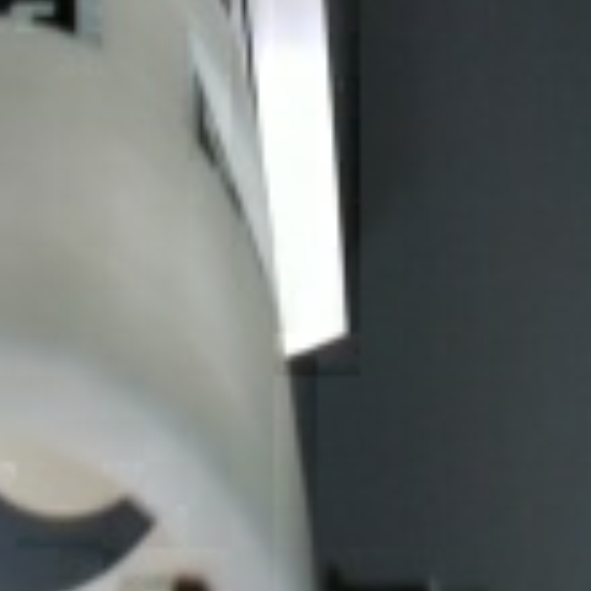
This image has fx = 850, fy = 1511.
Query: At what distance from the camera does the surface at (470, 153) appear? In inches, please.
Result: 11.6 in
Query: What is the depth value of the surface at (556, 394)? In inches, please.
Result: 12.5 in
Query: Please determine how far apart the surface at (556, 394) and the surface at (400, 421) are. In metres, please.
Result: 0.058 m
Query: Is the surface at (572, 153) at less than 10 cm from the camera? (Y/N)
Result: N
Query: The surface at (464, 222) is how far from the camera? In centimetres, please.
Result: 30.0 cm
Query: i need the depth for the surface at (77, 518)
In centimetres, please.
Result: 29.6 cm
